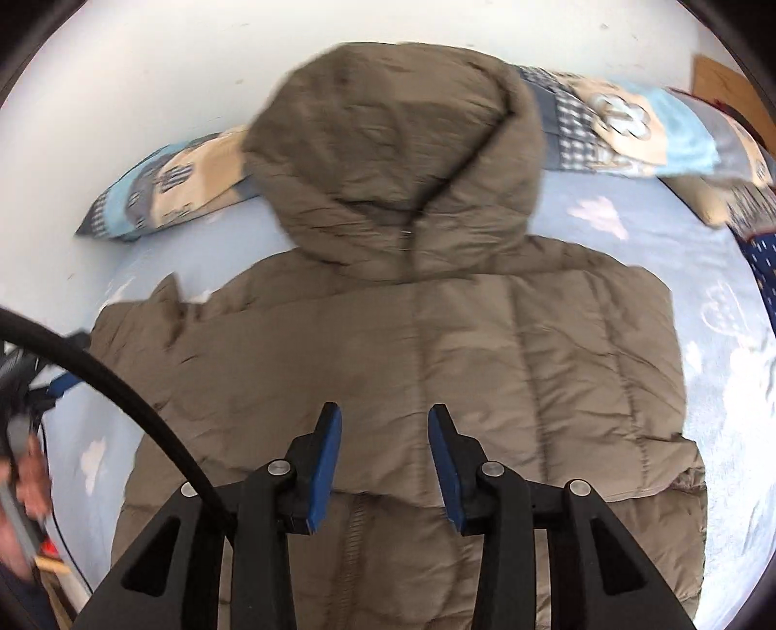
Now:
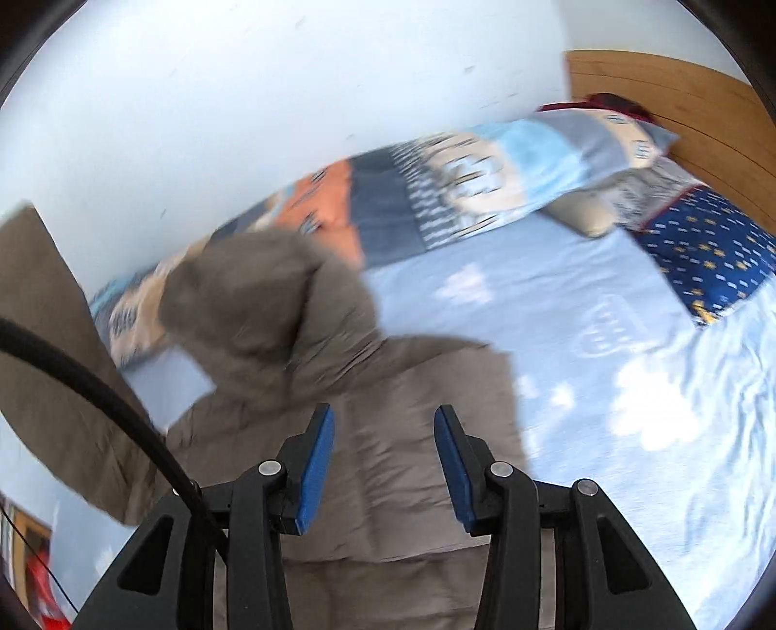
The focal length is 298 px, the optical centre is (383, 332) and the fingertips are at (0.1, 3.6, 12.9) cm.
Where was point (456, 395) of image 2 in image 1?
[637, 313]
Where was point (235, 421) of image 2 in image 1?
[320, 286]
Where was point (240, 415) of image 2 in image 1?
[329, 280]
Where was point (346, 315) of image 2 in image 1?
[513, 187]
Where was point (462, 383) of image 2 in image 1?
[641, 301]
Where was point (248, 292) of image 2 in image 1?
[415, 113]
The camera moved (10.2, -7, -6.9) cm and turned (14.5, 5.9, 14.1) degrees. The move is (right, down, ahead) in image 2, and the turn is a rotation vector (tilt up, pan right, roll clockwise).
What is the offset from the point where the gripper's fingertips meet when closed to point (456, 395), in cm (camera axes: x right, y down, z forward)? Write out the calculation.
In image 1: (637, 313)
Lens distortion: too large to triangulate
Depth by eye ~ 24.4 cm
Right of the camera ~ 6.2 cm
Down from the camera ~ 5.4 cm
From the fingertips = (right, down, depth) - fingertips = (6.2, 5.4, 24.4) - (0.1, 3.6, 12.9) = (6.1, 1.8, 11.5) cm
Would the fingertips close on that exact spot? no
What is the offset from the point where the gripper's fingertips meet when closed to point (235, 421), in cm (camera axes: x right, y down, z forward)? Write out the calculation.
In image 1: (320, 286)
Lens distortion: too large to triangulate
Depth by eye ~ 30.6 cm
Right of the camera ~ -17.2 cm
Down from the camera ~ 10.4 cm
From the fingertips = (right, down, depth) - fingertips = (-17.2, 10.4, 30.6) - (0.1, 3.6, 12.9) = (-17.3, 6.8, 17.7) cm
Would the fingertips close on that exact spot? no
